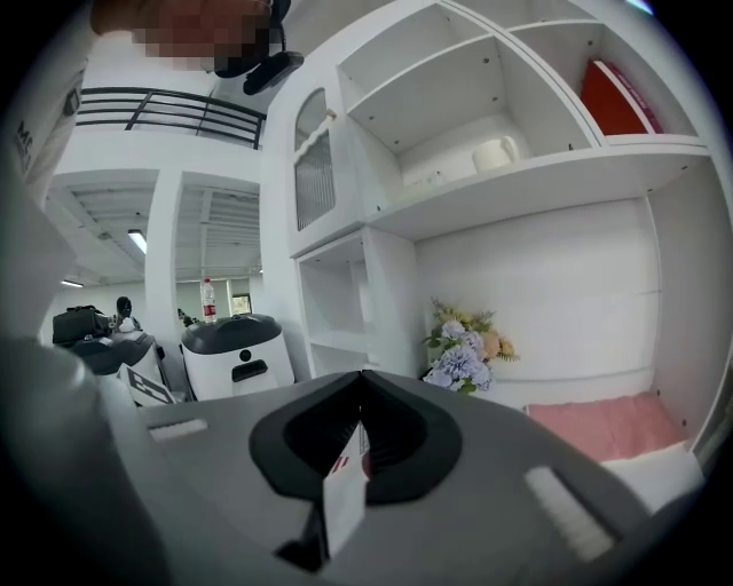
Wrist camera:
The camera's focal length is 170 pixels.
Find the depth of pixel (459, 261). Give it in cm. Round it. Digits only. 47
Pixel (339, 319) — depth (cm)? Round it. Digits only. 62
Of pixel (510, 188) and pixel (431, 277), which lies nearer to the camera? pixel (510, 188)
Distance from camera: which is greater, pixel (433, 236) or pixel (380, 340)? pixel (433, 236)
